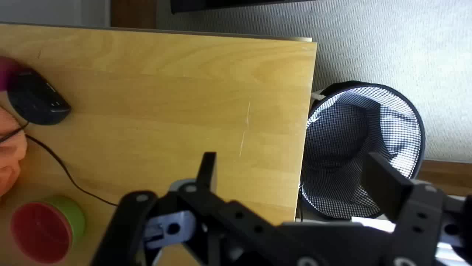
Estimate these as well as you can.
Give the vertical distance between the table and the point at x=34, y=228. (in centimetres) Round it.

3 centimetres

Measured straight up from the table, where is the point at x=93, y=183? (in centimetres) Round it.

0 centimetres

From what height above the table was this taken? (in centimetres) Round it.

34 centimetres

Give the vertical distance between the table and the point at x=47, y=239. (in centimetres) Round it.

3 centimetres

